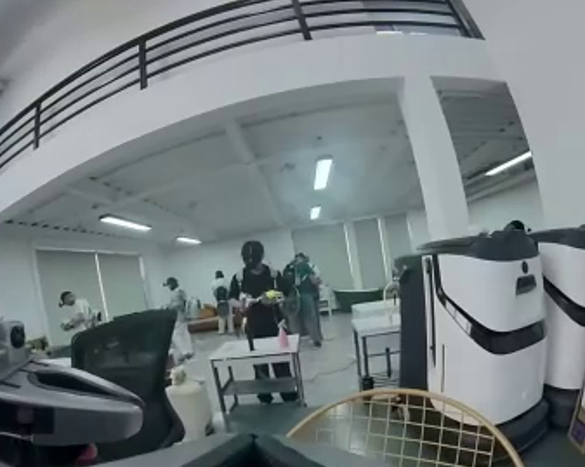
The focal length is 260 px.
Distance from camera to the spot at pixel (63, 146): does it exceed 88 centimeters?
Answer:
yes
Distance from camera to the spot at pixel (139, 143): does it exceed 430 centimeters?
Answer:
no
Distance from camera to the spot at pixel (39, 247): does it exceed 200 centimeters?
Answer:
yes
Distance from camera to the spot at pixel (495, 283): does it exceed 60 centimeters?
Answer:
yes
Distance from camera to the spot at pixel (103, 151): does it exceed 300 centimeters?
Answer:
no
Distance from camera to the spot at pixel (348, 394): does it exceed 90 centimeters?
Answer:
yes
